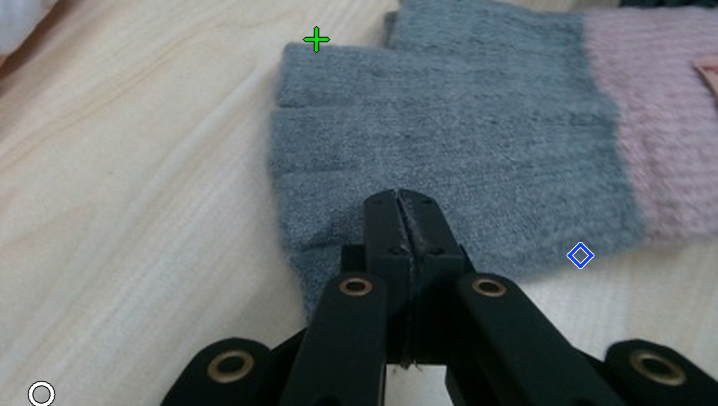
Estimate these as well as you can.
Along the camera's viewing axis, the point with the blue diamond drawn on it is 0.107 m out.
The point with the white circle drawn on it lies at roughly 0.105 m from the camera.
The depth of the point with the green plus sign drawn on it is 0.154 m.
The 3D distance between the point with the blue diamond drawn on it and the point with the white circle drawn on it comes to 0.148 m.
